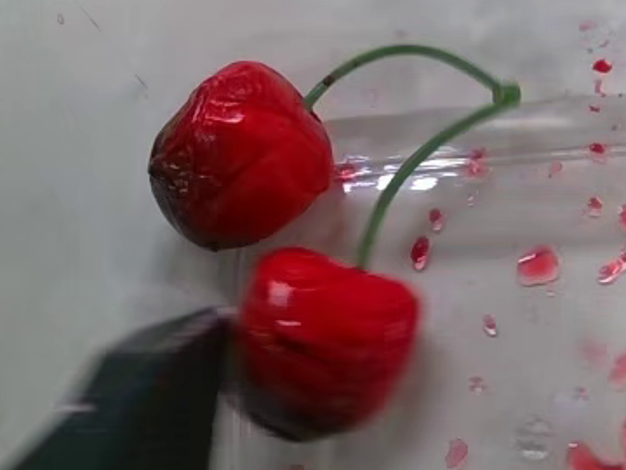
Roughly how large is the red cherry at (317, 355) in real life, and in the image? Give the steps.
Real span ≈ 2.8 cm
Endpoints: (288, 438), (348, 267)
Apparent span = √((348 - 288)² + (438 - 267)²) = 181 px
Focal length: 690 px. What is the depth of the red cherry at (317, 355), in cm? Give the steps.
Distance from the camera = focal length · real span / apparent span = 690 · 2.8 / 181 = 10.7 cm
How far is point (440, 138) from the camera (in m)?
0.13
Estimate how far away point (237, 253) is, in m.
0.12
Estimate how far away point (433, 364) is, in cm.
11.5
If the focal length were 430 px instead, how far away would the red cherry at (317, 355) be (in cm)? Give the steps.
Distance from the camera = focal length · real span / apparent span = 430 · 2.8 / 181 = 6.7 cm
